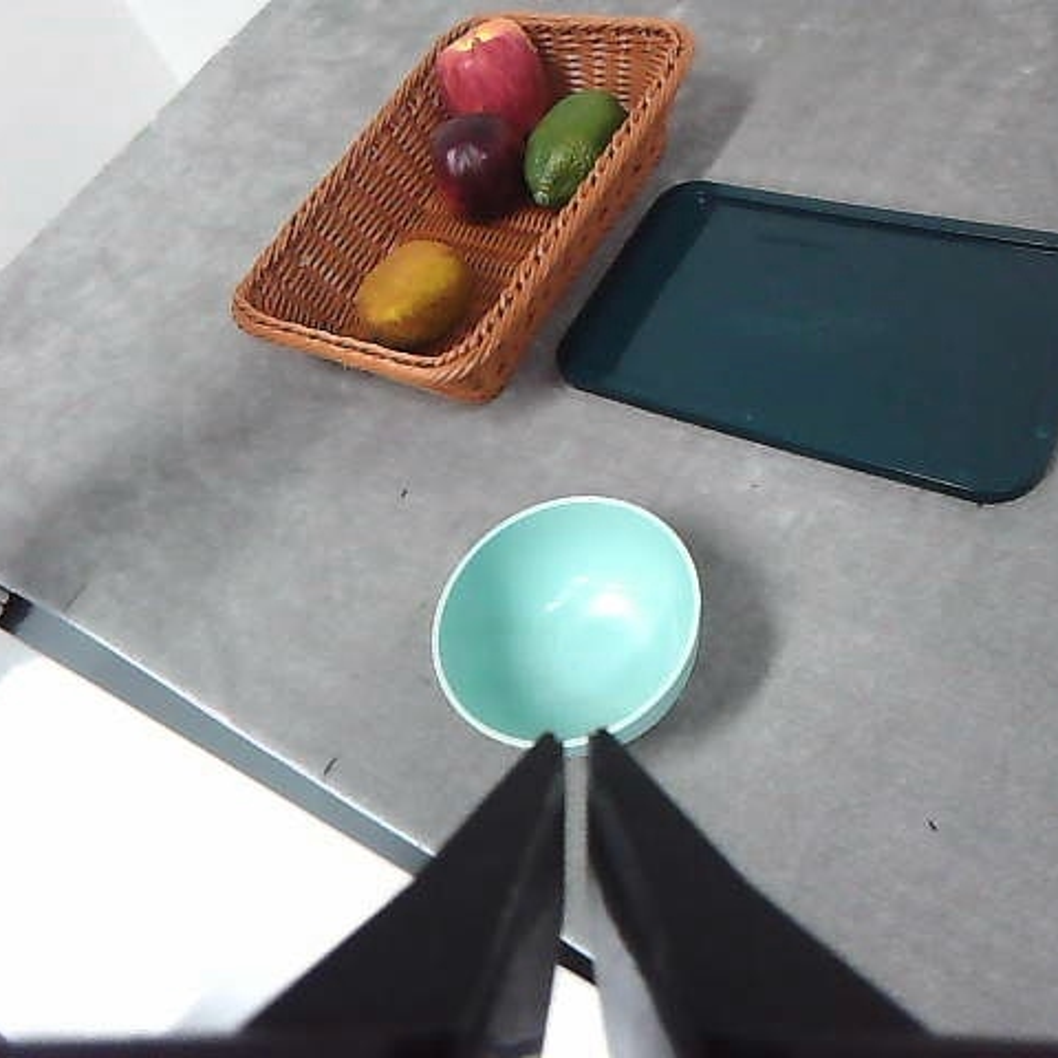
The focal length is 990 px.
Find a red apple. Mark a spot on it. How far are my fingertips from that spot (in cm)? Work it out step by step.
Where the fingertips would meet: at (579, 764), depth ≈ 12.3 cm
Red apple: at (488, 71), depth ≈ 62.3 cm
Forward = object depth − fingertip depth = 62.3 − 12.3 = 50.0 cm
Right of the fingertips ≈ -5.3 cm
Down from the fingertips ≈ -31.4 cm
Straight-line distance = √(forward² + right² + down²) = √(50.0² + (-5.3)² + (-31.4)²) = 59.3 cm
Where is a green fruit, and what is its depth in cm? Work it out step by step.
Position in the image: (576, 131)
Edges: (532, 191), (605, 91)
Size in pixels = √((605 − 532)² + (191 − 91)²) = 124 px
True size ≈ 7.4 cm
Depth = focal length × true size / size in pixels = 990 × 7.4 / 124 = 59.1 cm
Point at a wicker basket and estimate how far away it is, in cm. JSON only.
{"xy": [380, 199], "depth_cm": 65.2}
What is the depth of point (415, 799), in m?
0.46
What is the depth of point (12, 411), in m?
0.70
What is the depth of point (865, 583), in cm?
45.0
